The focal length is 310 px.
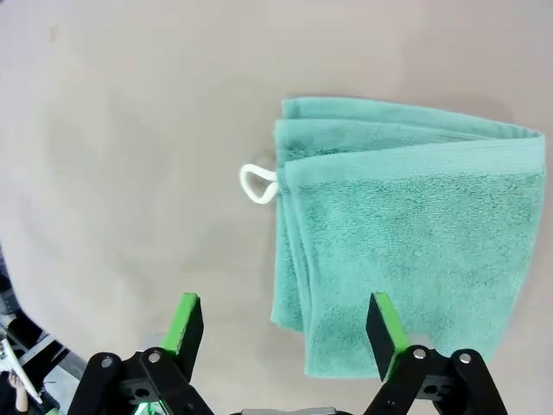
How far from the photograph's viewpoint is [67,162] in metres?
0.29

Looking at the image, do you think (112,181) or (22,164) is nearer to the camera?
(112,181)

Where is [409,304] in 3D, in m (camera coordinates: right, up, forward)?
(0.086, -0.060, 0.187)

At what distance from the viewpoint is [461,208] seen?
0.16 m

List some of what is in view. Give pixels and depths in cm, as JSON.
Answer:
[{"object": "mint towel", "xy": [415, 242], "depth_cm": 17.8}, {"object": "desk", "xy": [130, 130], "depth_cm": 24.6}]

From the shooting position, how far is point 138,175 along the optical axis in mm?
259

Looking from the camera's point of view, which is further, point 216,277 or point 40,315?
point 40,315

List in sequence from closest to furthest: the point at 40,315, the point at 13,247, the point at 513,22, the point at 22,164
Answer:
the point at 513,22
the point at 22,164
the point at 13,247
the point at 40,315

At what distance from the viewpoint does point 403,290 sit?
186 mm

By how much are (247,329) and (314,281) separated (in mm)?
104

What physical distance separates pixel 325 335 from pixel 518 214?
0.502 feet

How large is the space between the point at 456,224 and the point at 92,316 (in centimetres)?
44.4

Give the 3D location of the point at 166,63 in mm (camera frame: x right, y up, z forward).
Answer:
(-87, 116, 216)

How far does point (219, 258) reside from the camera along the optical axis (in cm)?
25.9

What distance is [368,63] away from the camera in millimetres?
174

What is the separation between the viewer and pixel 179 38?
0.20 metres

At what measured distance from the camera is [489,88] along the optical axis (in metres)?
0.15

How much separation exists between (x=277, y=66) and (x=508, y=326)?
0.27 meters
